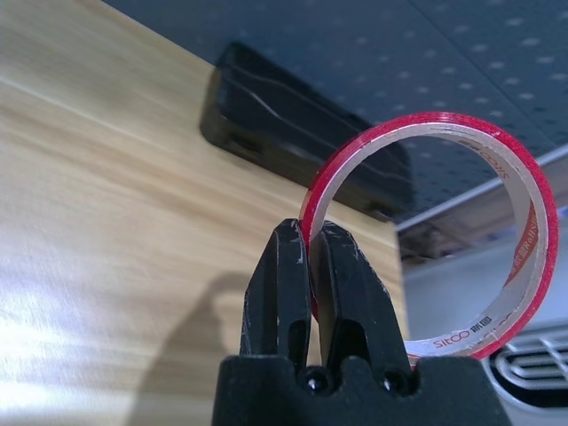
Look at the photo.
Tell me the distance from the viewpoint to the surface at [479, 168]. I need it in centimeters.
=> 37.8
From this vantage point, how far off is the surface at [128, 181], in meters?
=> 0.201
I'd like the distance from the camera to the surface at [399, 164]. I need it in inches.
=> 12.6
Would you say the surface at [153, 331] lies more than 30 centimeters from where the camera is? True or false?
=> False
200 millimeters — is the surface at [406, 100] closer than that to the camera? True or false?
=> False
